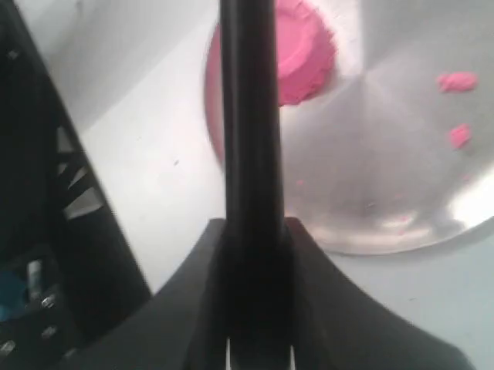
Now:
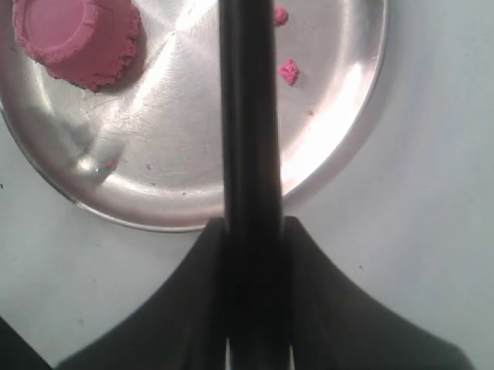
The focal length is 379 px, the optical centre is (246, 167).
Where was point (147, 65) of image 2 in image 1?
[327, 96]
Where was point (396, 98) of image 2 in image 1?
out of view
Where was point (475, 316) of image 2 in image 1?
out of view
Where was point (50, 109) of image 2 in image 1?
hidden
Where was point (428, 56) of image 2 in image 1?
out of view
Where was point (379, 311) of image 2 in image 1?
on the gripper
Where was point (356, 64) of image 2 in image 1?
out of view
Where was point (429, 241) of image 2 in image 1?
out of view
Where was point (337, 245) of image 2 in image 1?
[463, 307]
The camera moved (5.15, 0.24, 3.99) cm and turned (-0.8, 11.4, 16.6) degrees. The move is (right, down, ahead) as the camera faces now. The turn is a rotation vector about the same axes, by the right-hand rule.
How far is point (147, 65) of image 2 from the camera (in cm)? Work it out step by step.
Same point in image 1: (327, 96)
Lens distortion: small
Corrected for the turn = (327, 96) rotated by (0.8, -11.4, -16.6) degrees = (228, 83)
Disparity in x = 228 - 147 = 81 px
Pixels from centre = 228 - 246 = -18 px
Depth = (focal length · move right - pixels from centre · move ahead) / disparity = (379 · 5.15 - (-18) · 3.99) / 81 = (1951.85 - (-71.82)) / 81 = 2023.67 / 81 = 25.0 cm
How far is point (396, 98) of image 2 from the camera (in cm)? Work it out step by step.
Same point in image 1: out of view, so can't triangulate
Depth by eye ≈ 23.0 cm
